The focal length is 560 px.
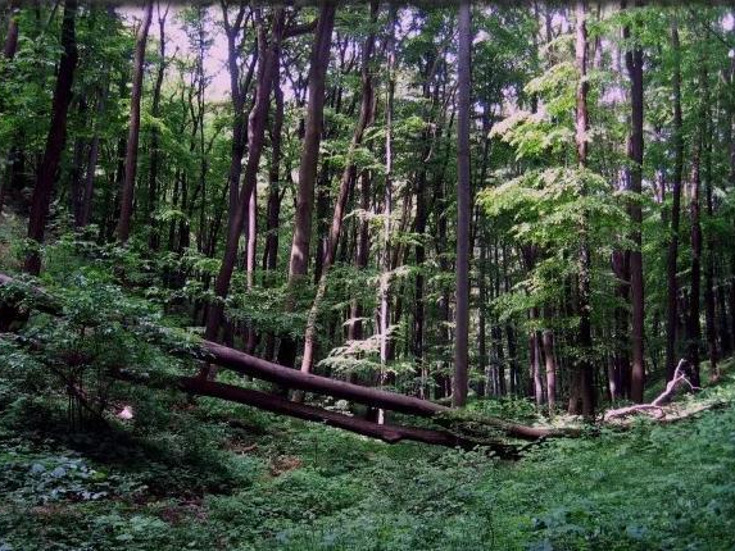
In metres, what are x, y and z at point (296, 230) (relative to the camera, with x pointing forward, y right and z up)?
(14.16, -1.79, 1.16)

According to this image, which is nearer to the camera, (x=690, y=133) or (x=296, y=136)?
(x=690, y=133)

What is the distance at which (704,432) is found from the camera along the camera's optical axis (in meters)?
6.63

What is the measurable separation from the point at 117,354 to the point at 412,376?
14140mm

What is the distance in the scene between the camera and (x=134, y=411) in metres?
9.14

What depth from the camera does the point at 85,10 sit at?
13.4 ft

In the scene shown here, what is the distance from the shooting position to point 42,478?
18.8ft

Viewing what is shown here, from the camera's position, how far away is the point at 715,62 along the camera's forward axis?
6.86 m

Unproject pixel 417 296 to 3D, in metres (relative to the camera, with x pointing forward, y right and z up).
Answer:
(23.70, 2.12, -0.90)

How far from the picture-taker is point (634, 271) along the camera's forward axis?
15.4 m

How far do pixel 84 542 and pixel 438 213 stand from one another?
22.1m

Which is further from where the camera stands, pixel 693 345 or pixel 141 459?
pixel 693 345

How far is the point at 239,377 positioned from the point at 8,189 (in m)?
20.3

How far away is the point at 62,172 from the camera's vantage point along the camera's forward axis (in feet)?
84.4

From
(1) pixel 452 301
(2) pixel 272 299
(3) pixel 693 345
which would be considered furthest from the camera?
(1) pixel 452 301

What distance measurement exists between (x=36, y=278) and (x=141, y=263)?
406 cm

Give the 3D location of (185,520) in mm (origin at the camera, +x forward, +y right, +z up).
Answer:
(6518, -2137, -2882)

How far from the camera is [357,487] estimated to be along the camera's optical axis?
8569 mm

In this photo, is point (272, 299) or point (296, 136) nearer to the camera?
point (272, 299)

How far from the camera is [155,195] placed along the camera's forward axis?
30.1 meters

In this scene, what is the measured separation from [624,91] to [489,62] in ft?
22.9

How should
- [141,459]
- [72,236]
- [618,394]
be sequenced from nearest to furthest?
[141,459] → [72,236] → [618,394]

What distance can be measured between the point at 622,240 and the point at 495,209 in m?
2.65
